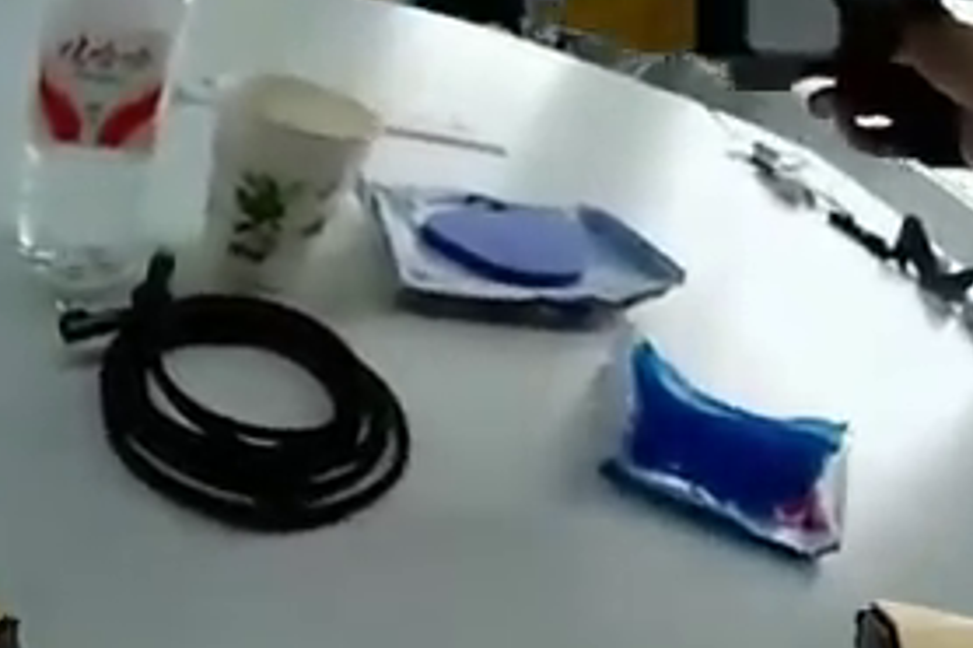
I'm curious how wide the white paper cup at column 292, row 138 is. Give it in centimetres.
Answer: 5.7 centimetres
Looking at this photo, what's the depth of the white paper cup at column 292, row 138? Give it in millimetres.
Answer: 285 millimetres
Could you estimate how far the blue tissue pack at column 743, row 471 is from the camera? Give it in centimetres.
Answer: 32.3 centimetres
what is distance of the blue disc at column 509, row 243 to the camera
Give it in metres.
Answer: 0.437 metres
